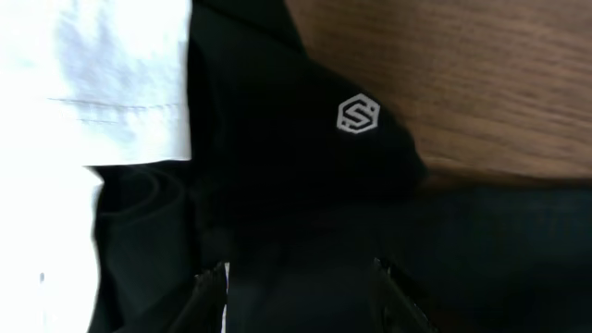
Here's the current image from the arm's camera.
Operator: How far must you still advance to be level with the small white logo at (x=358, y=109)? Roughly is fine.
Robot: Roughly 6cm.
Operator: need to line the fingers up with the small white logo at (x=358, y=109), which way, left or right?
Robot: The small white logo at (x=358, y=109)? right.
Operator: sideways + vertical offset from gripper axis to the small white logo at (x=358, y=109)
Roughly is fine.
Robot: Move 3cm to the right and 4cm up.
